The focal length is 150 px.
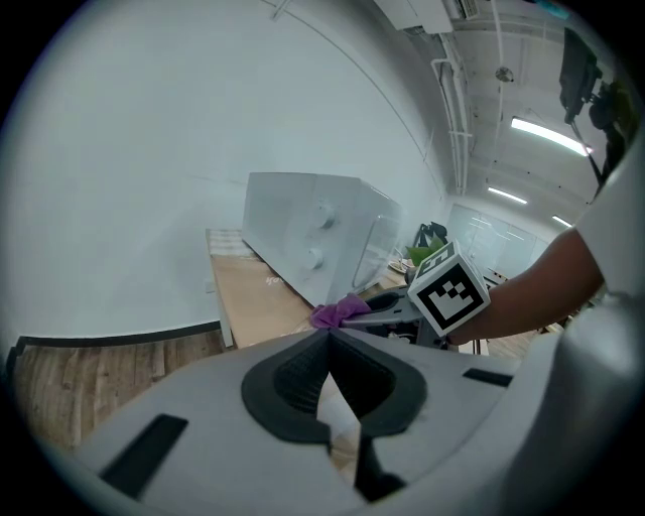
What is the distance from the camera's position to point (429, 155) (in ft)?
6.67

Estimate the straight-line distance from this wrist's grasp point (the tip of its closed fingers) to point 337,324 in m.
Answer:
0.13

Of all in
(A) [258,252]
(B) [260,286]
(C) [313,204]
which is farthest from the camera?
(A) [258,252]

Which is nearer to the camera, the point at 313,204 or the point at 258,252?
the point at 313,204

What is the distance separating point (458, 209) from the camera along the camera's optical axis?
12.793 feet

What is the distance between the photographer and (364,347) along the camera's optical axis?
0.253 ft

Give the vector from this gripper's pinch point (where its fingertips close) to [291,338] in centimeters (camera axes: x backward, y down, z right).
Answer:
(2.0, 0.0, -2.9)

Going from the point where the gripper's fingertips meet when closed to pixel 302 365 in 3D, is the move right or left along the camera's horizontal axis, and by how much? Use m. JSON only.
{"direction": "left", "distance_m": 0.020}

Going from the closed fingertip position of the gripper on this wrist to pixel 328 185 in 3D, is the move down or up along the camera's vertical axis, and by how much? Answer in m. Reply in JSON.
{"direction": "up", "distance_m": 0.169}

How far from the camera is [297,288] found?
323 mm

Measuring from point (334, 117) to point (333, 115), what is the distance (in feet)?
0.05

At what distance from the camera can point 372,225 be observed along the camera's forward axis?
27.6 cm

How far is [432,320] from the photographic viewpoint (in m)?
0.13

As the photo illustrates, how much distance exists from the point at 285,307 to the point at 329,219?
190 millimetres

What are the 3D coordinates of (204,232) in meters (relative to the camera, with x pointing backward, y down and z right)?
(-0.659, -0.119, -0.618)

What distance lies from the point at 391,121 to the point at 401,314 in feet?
6.14

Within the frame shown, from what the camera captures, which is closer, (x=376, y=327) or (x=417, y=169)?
(x=376, y=327)

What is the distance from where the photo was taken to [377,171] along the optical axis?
1359 mm

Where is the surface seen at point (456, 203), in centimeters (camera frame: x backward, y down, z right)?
(-392.9, -172.4, 432.5)

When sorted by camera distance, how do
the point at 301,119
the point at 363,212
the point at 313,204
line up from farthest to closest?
the point at 301,119, the point at 313,204, the point at 363,212

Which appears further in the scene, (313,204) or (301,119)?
(301,119)

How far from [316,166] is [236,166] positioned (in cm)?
51.4

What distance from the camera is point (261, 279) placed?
1.158 feet

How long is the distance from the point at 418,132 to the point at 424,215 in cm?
172.0

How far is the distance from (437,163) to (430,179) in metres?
0.52

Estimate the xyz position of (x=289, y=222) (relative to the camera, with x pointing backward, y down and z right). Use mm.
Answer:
(-319, -72, -74)

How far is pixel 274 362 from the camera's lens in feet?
0.21
